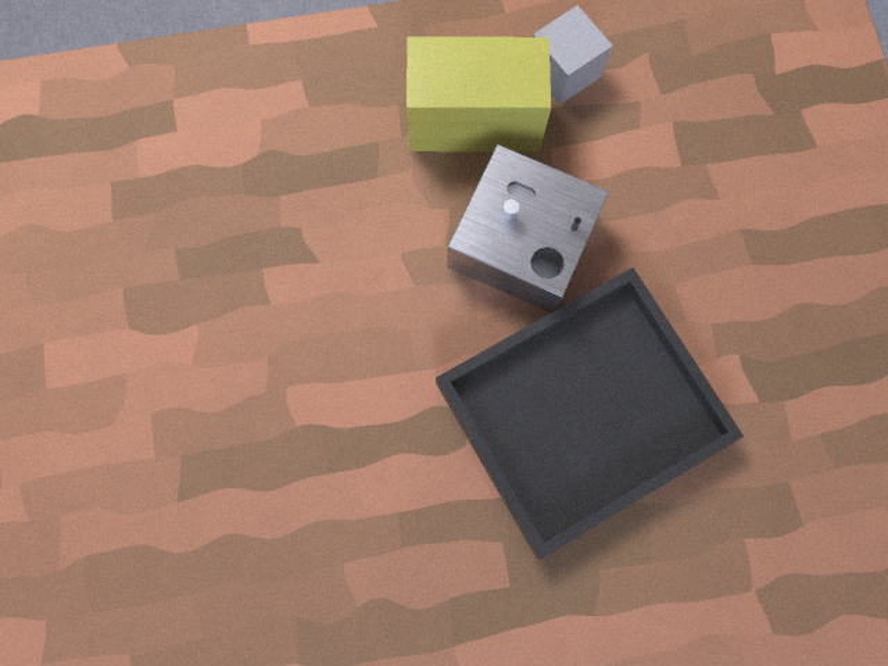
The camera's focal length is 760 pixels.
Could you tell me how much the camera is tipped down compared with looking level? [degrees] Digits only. 77
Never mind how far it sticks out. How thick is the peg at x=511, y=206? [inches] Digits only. 0.4
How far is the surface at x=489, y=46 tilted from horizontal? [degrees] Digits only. 0
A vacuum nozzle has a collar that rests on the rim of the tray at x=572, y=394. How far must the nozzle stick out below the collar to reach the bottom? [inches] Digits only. 0.5
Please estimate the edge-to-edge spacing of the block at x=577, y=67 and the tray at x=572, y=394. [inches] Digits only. 5.1
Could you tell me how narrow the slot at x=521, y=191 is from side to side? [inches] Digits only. 0.4
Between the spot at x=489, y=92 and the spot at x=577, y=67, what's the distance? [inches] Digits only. 2.8
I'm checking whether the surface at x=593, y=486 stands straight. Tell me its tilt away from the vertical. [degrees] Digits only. 90
